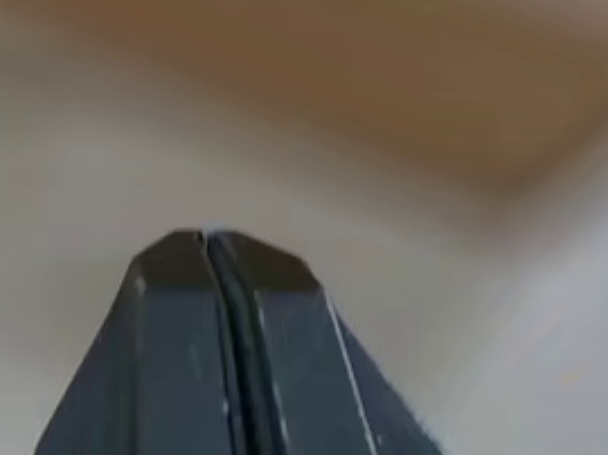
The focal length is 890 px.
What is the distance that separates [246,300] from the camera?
7.5cm

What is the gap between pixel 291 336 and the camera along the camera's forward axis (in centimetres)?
7.1

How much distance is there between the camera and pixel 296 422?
64 millimetres

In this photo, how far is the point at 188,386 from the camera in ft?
0.21

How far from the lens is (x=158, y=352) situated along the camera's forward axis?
6.7 cm
